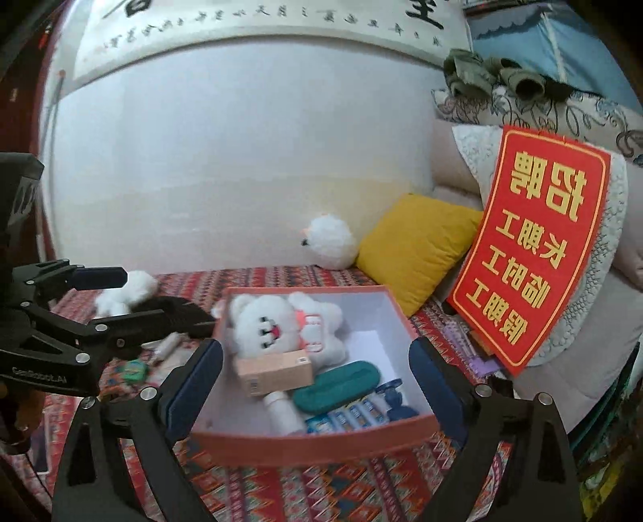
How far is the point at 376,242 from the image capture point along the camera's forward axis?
81.6 centimetres

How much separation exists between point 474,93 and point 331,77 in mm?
471

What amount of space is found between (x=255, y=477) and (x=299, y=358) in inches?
8.40

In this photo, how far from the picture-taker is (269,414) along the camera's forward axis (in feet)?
1.193

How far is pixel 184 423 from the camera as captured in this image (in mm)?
70

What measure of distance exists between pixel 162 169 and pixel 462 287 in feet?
3.272

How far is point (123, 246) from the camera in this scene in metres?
0.749

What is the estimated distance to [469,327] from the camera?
55.4 centimetres

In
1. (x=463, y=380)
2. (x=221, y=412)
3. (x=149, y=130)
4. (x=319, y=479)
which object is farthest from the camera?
(x=149, y=130)

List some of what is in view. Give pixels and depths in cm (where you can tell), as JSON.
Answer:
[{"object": "yellow cushion", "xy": [414, 245], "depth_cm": 69.0}, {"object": "white tube", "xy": [166, 345], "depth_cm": 45.9}, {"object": "red sign", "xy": [534, 249]}, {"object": "tan carton", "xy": [277, 371], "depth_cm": 37.0}, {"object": "white plush toy", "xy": [124, 292]}, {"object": "green pouch", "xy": [335, 385], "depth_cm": 39.2}]

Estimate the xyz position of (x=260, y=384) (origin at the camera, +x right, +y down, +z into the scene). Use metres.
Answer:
(-0.085, 0.180, 0.367)

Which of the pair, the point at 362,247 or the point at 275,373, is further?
the point at 362,247

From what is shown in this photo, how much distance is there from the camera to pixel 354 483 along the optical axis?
0.266 m

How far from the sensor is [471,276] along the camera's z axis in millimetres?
555

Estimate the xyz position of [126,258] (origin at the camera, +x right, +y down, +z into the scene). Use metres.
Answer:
(-0.725, -0.053, 0.770)

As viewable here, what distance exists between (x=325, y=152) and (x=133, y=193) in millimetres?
696

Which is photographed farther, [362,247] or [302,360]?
[362,247]

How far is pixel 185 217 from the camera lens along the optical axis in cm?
76.5
